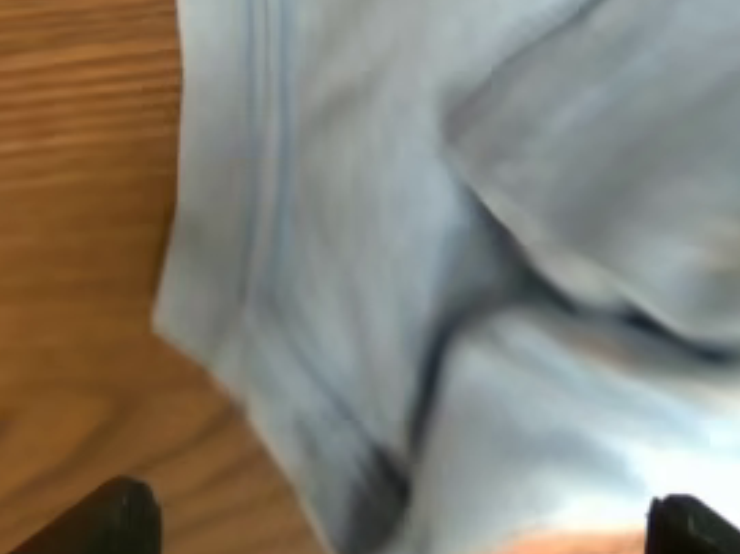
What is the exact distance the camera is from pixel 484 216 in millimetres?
194

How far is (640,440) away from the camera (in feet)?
0.677

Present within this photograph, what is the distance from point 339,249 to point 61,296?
0.218 feet

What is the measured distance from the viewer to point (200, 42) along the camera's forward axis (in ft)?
0.608

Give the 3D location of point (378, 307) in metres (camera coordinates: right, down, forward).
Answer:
(0.002, 0.007, 0.205)

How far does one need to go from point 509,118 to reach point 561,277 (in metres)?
0.038

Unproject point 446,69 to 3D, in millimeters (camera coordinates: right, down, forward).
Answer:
(16, -44, 183)

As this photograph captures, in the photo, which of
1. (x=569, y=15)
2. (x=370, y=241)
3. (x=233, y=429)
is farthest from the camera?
(x=233, y=429)

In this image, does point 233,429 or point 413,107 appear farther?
point 233,429

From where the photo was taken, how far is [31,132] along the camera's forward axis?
19.5cm

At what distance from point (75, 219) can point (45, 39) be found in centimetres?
4.0

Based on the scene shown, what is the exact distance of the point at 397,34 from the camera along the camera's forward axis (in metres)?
0.182

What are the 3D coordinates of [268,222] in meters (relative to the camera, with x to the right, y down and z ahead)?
(-0.022, -0.012, 0.199)

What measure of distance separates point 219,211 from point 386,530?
3.58 inches

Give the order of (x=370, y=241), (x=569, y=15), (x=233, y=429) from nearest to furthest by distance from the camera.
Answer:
1. (x=569, y=15)
2. (x=370, y=241)
3. (x=233, y=429)

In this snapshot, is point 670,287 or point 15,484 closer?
point 670,287

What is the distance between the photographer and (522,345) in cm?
20.2

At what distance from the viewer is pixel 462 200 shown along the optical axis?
0.193 meters

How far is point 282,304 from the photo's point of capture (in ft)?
0.677

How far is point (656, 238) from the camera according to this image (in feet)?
0.625

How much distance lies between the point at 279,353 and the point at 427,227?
47 mm

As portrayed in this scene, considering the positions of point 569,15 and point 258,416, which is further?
point 258,416
